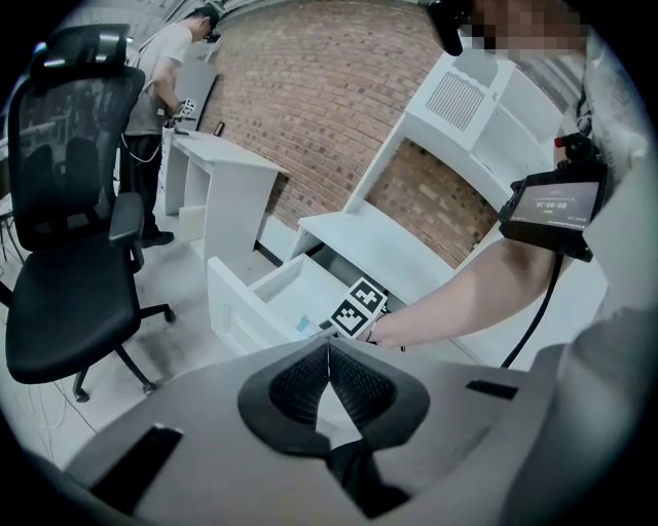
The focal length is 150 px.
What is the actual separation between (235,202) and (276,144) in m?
0.590

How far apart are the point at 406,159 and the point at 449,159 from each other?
0.249m

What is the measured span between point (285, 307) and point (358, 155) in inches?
37.00

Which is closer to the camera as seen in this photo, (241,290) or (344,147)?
(241,290)

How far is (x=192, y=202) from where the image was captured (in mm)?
815

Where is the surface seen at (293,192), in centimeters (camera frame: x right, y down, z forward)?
(-25.5, -52.5, 108.6)

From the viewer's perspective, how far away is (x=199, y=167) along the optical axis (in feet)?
2.308

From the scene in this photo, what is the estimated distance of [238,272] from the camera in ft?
3.603

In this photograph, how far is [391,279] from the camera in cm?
39.0

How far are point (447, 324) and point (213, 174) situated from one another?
95.3cm

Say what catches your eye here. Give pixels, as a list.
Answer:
- person (170, 81)

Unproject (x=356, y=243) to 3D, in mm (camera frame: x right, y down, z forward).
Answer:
(85, -58, 462)

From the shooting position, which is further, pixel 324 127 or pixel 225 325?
pixel 324 127

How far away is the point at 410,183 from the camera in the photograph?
30.90 inches

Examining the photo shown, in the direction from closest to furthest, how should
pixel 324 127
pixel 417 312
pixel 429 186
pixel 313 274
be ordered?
1. pixel 417 312
2. pixel 313 274
3. pixel 429 186
4. pixel 324 127

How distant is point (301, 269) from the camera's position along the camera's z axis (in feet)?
1.694

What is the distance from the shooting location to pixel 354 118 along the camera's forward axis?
75.0cm

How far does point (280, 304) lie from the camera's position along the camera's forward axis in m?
0.413
